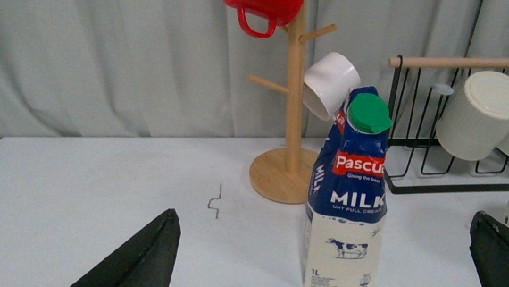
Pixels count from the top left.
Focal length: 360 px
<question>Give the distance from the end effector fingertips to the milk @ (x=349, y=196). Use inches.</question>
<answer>7.6</answer>
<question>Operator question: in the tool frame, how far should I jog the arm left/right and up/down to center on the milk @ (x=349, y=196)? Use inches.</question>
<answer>right by 1.7; down by 4.5</answer>
